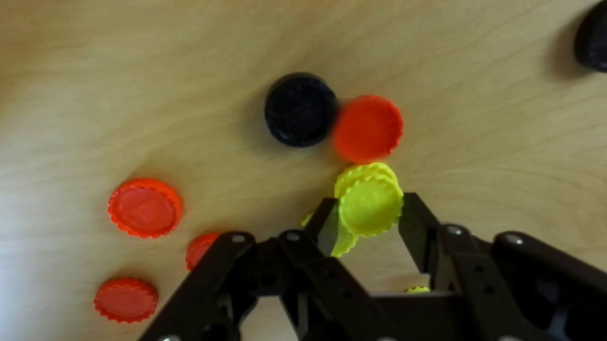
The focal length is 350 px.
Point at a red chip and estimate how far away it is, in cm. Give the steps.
Position in the image: (369, 130)
Endpoints: (354, 163), (381, 97)
Size in pixels = √((381 - 354)² + (163 - 97)²) = 71 px
True size ≈ 3.4 cm
Distance = focal length × true size / size in pixels = 350 × 3.4 / 71 = 16.8 cm
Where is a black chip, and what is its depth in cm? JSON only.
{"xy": [300, 110], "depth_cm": 14.8}
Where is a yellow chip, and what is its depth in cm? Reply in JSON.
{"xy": [372, 207], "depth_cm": 16.6}
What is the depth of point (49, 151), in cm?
15.0
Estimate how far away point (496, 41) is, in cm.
15.0
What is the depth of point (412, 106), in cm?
16.1
